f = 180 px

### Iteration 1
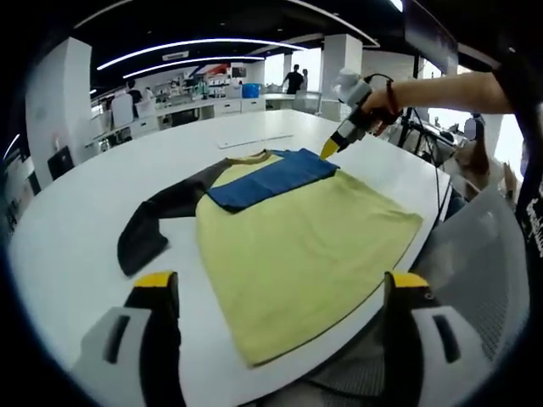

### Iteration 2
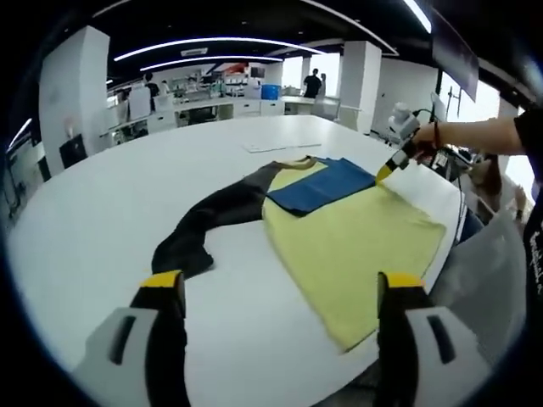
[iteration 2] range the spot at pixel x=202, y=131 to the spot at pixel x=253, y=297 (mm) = 835

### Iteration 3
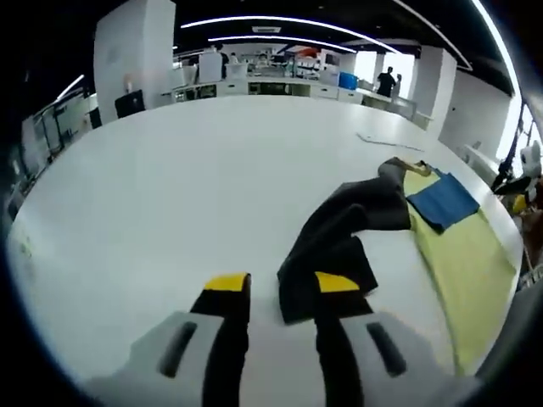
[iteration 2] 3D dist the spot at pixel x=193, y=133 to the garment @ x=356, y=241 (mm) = 834
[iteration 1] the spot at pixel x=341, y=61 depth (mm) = 3243

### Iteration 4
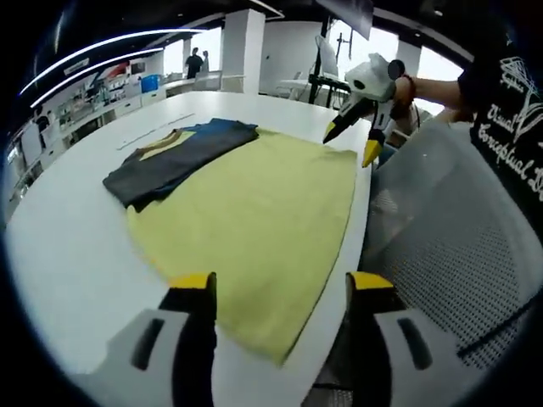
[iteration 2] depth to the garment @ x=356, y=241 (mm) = 275
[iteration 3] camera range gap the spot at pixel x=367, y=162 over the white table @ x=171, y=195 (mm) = 111
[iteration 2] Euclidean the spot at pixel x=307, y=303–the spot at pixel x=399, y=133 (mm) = 397
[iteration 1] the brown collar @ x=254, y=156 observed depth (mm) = 483
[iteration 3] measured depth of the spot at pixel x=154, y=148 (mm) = 339
